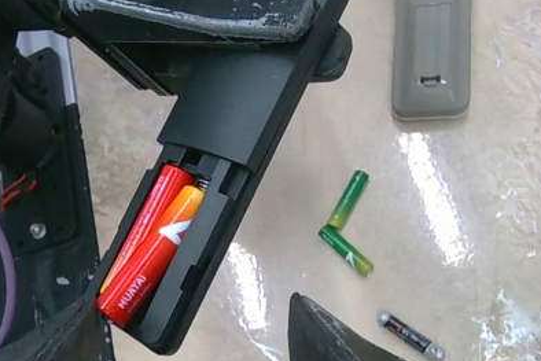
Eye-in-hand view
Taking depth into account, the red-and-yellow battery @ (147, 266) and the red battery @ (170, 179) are 0.026 m apart.
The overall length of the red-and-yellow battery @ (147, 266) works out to 0.043 m.
